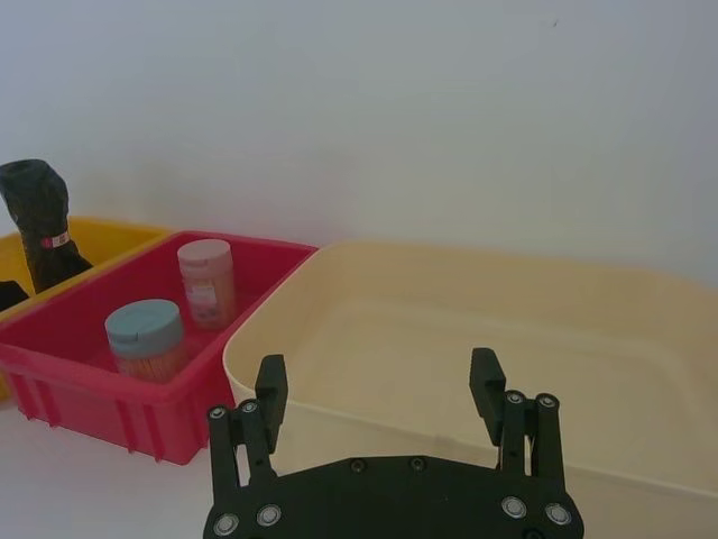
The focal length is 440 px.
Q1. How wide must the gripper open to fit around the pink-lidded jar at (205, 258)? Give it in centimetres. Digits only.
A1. 4.5

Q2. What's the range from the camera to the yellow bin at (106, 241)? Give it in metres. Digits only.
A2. 0.542

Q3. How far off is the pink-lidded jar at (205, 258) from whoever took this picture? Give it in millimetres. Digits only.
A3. 413

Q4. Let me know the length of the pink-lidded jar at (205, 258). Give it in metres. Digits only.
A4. 0.089

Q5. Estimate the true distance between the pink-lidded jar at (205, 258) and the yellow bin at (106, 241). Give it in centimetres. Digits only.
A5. 21.5

